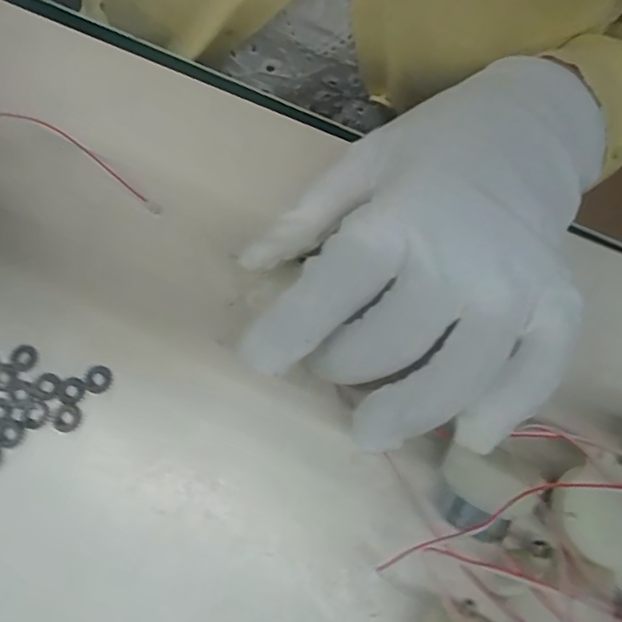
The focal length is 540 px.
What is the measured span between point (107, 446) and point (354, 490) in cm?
9.5

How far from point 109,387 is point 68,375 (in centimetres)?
1.7

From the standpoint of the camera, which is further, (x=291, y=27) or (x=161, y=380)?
(x=291, y=27)

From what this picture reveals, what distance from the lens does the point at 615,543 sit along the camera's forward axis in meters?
0.172

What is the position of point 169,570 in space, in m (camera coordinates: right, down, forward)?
(-0.052, 0.095, 0.198)

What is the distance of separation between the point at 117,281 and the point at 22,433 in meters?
0.068

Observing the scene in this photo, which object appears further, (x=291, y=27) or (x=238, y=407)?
(x=291, y=27)

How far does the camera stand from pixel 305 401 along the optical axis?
20.9 cm

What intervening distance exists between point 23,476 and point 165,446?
55 mm

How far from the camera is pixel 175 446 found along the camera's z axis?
8.03 inches

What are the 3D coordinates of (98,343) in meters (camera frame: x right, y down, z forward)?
(-0.085, 0.013, 0.217)

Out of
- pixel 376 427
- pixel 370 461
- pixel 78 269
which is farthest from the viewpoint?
pixel 78 269

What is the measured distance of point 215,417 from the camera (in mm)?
207

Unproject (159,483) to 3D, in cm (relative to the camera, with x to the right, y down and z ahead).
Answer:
(-5.7, 6.4, 20.2)

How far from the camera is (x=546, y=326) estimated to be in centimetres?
18.2

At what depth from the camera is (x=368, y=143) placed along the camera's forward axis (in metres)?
0.198

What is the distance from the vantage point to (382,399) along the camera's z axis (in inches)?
7.21

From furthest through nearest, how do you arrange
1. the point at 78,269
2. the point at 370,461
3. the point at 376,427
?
1. the point at 78,269
2. the point at 370,461
3. the point at 376,427

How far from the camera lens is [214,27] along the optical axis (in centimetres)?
24.9

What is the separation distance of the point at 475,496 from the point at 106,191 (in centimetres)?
18.8

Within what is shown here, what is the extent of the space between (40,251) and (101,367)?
0.194 ft

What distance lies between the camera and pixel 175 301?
0.221m

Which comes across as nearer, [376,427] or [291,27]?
[376,427]
